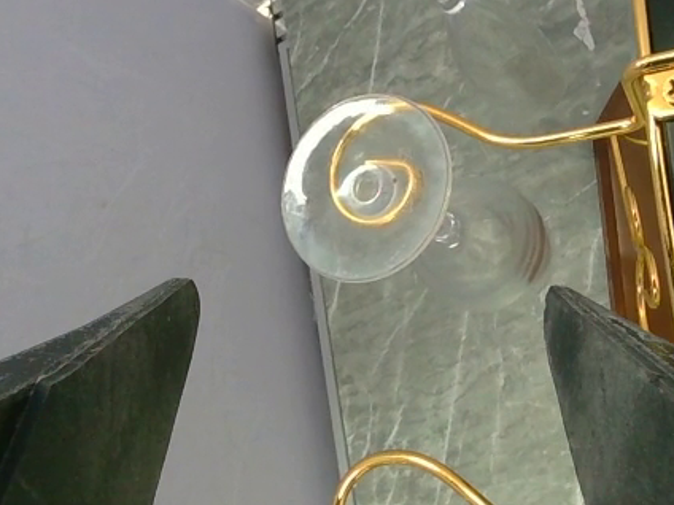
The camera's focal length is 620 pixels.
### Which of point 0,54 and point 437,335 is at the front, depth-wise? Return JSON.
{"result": "point 0,54"}

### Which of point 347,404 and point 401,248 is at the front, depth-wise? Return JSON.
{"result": "point 401,248"}

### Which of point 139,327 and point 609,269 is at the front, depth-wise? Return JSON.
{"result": "point 139,327"}

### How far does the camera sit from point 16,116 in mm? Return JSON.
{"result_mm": 408}

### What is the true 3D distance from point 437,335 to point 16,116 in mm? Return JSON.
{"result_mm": 336}

